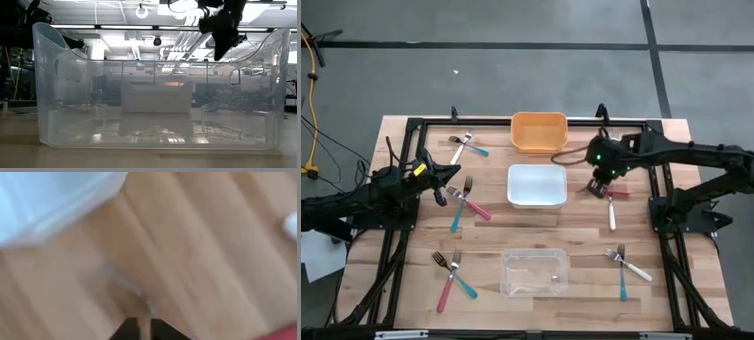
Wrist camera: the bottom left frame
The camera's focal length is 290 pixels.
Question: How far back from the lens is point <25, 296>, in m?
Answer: It's 0.252 meters away.

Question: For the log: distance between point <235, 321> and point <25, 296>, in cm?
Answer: ~19.0 centimeters

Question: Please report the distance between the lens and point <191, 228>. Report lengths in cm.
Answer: The depth is 26.8 centimeters.

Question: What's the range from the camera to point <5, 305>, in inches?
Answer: Roughly 9.8 inches.

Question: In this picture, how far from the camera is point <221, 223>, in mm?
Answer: About 271 millimeters from the camera.

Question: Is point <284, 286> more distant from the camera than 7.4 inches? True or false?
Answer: true

